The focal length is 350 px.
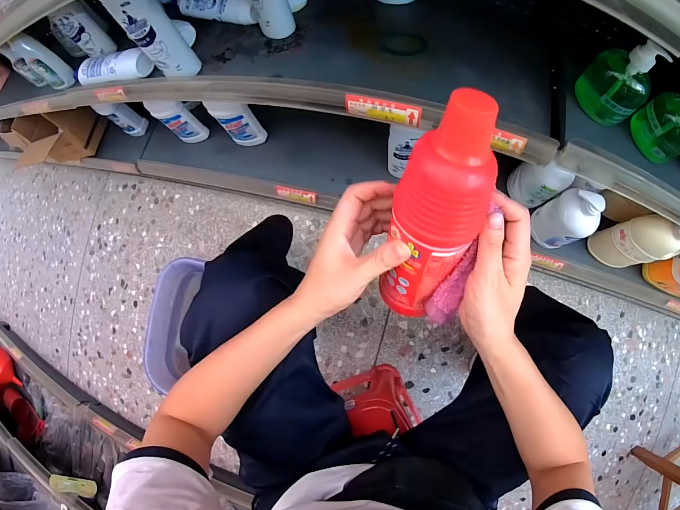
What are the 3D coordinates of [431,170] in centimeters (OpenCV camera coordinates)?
(5.8, -5.5, 21.3)

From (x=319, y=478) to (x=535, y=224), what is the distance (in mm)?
638

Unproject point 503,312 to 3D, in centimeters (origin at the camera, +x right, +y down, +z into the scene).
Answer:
(13.4, 4.6, 26.0)

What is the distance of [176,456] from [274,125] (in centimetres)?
72.6

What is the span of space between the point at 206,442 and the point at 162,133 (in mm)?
830

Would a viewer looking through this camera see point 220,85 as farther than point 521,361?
Yes

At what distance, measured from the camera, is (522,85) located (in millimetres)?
388

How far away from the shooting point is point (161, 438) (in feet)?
0.890

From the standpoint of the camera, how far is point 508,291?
25.5 cm

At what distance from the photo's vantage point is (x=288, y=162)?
76.7 centimetres

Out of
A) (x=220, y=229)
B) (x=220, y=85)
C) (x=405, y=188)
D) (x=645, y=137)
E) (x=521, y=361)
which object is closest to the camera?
(x=405, y=188)

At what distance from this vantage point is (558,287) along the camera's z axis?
784 millimetres

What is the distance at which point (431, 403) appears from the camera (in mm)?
783

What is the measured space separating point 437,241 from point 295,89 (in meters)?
0.305

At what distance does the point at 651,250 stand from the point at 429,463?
592mm

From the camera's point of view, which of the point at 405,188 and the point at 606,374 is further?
the point at 606,374

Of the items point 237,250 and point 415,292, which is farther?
point 237,250

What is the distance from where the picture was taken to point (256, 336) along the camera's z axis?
326 millimetres

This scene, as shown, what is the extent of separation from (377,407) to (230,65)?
65.6cm

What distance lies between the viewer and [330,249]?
297mm

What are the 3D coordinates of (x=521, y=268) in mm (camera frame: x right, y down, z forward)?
(147, 10, 254)

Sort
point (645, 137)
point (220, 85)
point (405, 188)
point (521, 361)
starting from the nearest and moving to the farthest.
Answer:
1. point (405, 188)
2. point (521, 361)
3. point (645, 137)
4. point (220, 85)

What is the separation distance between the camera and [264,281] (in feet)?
1.239
